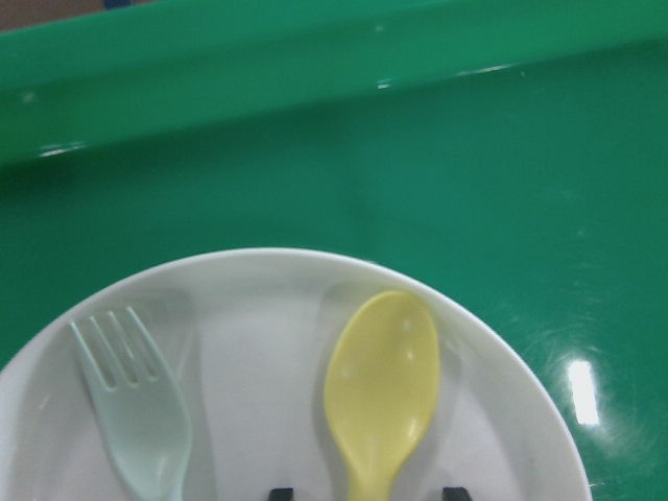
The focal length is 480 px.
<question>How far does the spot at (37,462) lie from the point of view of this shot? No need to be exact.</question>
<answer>Approx. 14 cm.</answer>
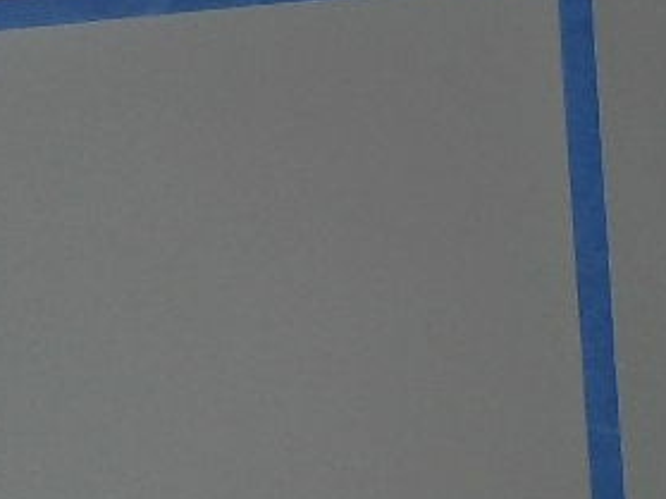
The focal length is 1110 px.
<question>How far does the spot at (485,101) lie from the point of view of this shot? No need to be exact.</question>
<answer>Approx. 34 cm.</answer>
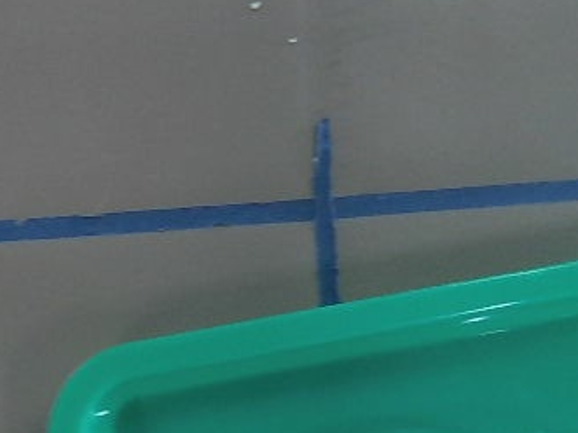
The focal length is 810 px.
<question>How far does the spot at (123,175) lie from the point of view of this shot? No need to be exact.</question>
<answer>Approx. 35 cm.</answer>
